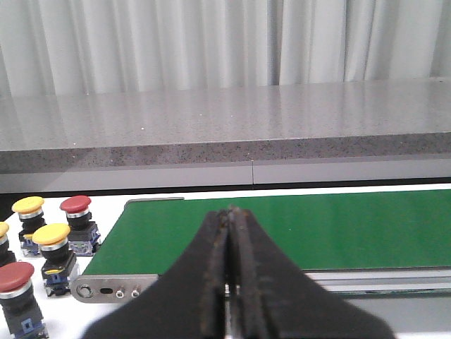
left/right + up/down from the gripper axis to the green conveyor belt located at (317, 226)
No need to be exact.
It's 0.10 meters right and 0.13 meters down in the gripper's frame.

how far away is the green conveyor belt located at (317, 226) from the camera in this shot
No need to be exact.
That's 0.38 meters.

